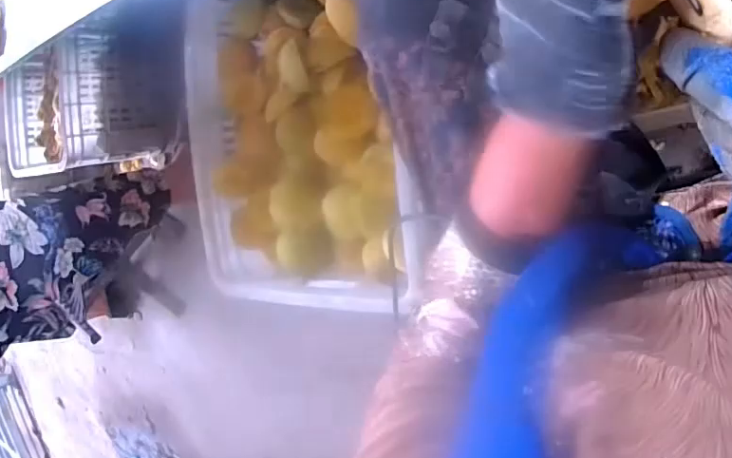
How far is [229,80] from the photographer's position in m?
0.817

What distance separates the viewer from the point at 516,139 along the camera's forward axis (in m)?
0.256

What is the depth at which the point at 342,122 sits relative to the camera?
676 mm

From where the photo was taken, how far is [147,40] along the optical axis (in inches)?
50.36

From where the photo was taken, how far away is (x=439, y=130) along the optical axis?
399 mm

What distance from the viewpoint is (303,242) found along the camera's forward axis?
805mm

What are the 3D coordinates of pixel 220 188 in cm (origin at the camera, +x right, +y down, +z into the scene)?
(-21.6, -5.2, 84.2)

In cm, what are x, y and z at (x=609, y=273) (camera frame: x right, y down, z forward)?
(12.9, 2.6, 29.6)

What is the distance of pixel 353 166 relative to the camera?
26.90 inches

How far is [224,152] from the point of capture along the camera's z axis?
83.2 cm

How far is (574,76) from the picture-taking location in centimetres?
19.8
